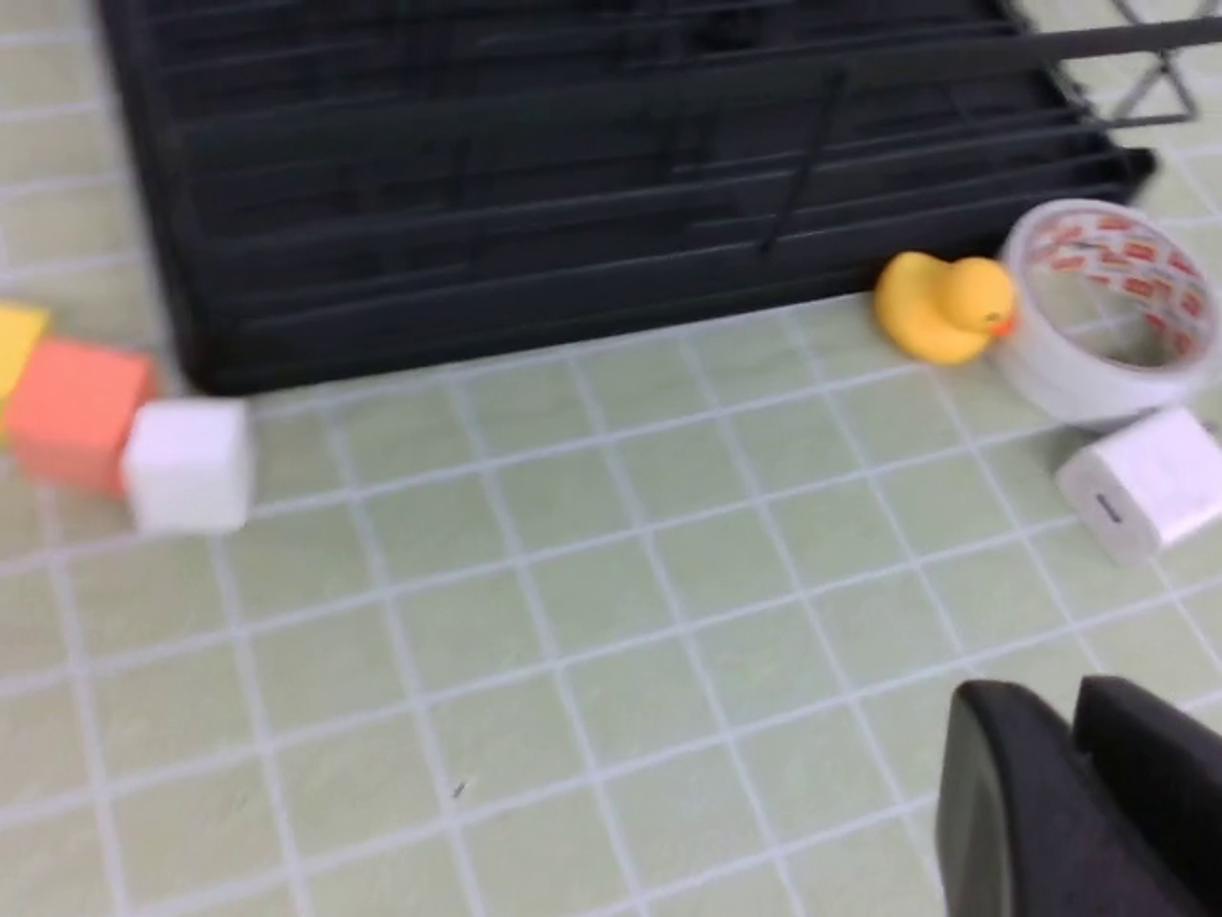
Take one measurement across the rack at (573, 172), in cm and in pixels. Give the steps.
Actual size ≈ 42.3 cm
Opposite edges: (144, 197), (1135, 197)
Size in pixels = 1135 − 144 = 991 px
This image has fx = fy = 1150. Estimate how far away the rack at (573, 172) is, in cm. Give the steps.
Depth = focal length × actual size / size in pixels = 1150 × 42.3 / 991 = 49.1 cm
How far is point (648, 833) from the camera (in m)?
0.37
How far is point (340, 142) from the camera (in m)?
0.33
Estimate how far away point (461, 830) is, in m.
0.36
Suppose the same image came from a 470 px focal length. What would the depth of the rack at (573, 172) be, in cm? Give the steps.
Depth = focal length × actual size / size in pixels = 470 × 42.3 / 991 = 20.1 cm
